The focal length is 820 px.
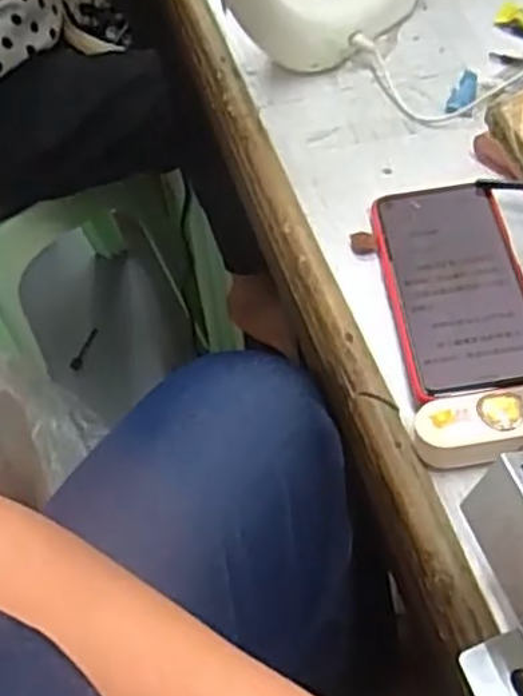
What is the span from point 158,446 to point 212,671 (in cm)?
17.9

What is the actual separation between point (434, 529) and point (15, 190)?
69.2 cm

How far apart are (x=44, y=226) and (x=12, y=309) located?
129 millimetres

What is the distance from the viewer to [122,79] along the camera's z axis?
2.897 ft

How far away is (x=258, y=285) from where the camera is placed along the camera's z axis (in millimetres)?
1133

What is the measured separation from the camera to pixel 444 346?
443 millimetres

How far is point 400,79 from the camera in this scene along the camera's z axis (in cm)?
61.6

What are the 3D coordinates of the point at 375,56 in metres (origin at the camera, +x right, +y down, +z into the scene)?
(0.084, -0.207, 0.613)

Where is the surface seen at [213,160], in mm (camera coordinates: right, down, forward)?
(-45, -187, 877)

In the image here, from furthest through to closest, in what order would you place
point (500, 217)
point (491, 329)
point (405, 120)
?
point (405, 120), point (500, 217), point (491, 329)

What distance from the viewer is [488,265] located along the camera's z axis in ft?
1.55

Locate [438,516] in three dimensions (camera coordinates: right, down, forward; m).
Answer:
(0.087, 0.083, 0.391)

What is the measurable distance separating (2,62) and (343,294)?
22.19 inches

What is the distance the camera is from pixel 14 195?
3.086 ft

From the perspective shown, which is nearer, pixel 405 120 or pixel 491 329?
pixel 491 329

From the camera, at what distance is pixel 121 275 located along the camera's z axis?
1.53 metres

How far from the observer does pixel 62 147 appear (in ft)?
2.93

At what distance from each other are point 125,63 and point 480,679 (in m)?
0.74

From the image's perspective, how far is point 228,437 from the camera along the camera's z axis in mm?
458

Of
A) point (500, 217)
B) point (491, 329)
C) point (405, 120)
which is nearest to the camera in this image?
point (491, 329)
